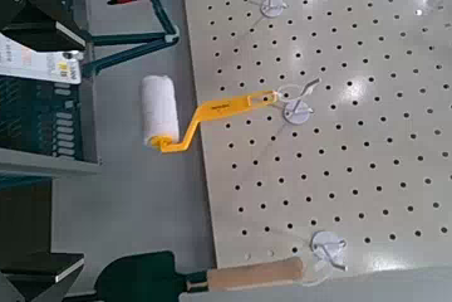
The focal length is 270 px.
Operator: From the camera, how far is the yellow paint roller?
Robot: It's roughly 29.6 cm from the lens.
